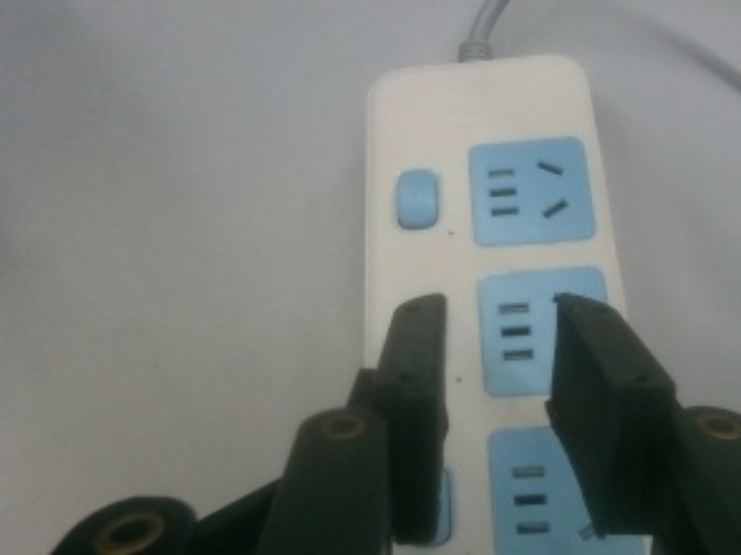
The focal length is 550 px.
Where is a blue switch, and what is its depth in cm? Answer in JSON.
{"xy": [419, 182], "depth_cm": 16.0}
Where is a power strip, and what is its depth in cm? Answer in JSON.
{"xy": [487, 203], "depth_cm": 15.8}
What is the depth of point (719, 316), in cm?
17.3
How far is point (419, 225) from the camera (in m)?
0.16
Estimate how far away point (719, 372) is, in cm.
16.8
